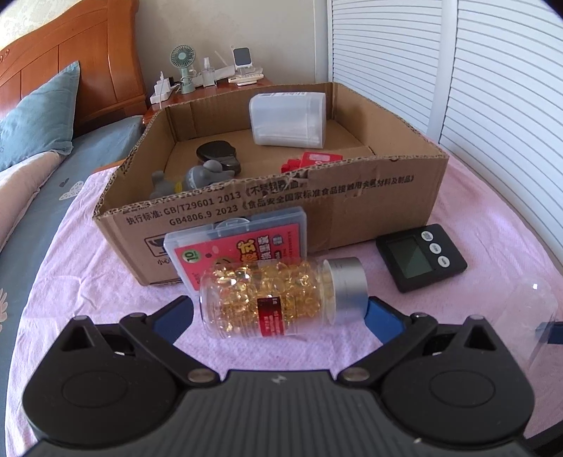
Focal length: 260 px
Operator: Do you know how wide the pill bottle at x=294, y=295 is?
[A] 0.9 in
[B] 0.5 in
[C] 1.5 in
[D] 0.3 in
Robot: C
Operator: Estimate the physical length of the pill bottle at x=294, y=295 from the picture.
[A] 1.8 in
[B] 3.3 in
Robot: B
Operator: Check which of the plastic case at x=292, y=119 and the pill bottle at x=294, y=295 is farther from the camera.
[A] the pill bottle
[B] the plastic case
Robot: B
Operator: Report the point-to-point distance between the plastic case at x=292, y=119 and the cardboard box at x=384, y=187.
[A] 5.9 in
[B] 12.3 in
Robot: A
